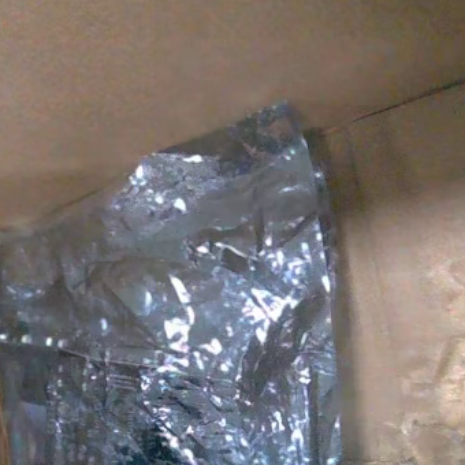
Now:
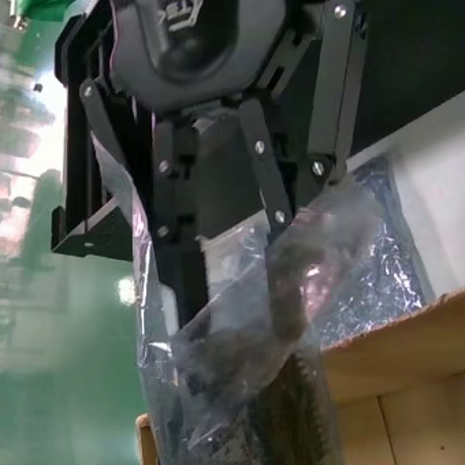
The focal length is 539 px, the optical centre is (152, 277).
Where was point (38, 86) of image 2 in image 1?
out of view
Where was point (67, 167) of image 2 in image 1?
out of view
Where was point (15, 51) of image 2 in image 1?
out of view
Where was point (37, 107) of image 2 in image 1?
out of view
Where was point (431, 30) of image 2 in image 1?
out of view
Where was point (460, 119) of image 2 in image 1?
out of view
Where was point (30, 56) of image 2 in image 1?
out of view
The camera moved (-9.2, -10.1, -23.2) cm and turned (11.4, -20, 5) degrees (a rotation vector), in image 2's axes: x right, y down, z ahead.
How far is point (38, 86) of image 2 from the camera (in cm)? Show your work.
Match in image 1: out of view, so can't triangulate
Depth by eye ≈ 428.3 cm
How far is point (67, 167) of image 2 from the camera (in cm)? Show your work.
Match in image 1: out of view, so can't triangulate
Depth by eye ≈ 70.4 cm
